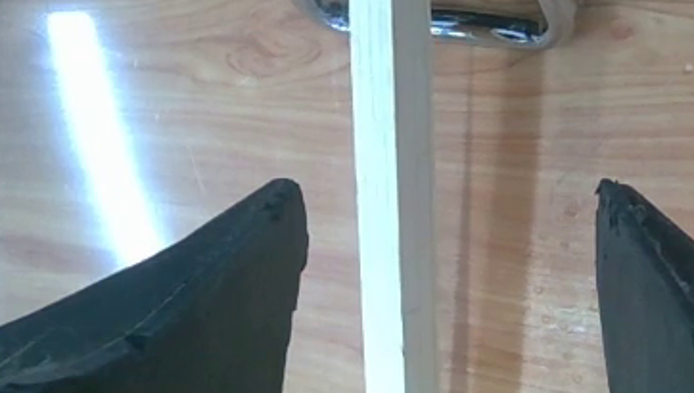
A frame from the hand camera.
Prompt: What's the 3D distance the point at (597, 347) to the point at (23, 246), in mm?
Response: approx. 285 mm

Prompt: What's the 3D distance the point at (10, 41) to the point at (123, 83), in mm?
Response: approx. 79 mm

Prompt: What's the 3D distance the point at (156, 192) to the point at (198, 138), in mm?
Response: approx. 35 mm

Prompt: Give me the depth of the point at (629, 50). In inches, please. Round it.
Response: approx. 9 in

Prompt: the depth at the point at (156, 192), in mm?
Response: approx. 369 mm

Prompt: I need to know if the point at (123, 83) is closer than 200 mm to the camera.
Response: nope

